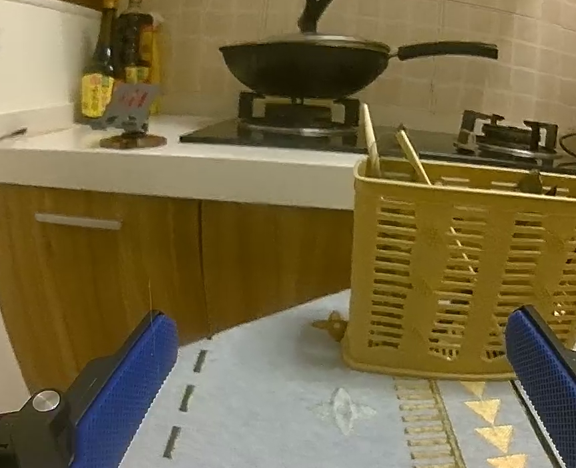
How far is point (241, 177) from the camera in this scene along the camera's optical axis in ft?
1.476

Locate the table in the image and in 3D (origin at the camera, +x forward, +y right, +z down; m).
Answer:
[276,458], at (0.214, -0.010, 0.131)

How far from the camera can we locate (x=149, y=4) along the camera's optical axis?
3.023ft

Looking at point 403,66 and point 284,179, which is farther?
point 403,66

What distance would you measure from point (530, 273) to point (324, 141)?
1.321ft

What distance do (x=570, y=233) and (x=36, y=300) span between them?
682 millimetres

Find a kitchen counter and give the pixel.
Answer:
[76, 151]

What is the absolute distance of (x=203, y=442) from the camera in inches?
8.79

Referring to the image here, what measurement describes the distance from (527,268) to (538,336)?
17.3cm

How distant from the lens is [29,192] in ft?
1.611

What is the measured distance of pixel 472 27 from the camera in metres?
0.871

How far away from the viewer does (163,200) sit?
477 millimetres

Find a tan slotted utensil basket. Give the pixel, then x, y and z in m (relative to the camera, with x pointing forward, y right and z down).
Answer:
[483,265], at (0.236, 0.121, 0.021)

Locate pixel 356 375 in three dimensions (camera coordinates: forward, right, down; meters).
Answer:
(0.284, 0.047, 0.103)

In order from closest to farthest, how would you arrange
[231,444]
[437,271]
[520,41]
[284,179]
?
[231,444]
[437,271]
[284,179]
[520,41]

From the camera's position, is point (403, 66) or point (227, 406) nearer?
point (227, 406)

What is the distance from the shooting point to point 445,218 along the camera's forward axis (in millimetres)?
231

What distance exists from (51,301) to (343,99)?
607 mm

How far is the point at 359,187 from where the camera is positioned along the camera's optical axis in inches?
9.57

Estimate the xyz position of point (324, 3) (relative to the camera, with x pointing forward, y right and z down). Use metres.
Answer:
(0.596, 0.050, -0.375)

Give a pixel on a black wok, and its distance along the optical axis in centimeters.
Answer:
[306, 65], 59.8 centimeters
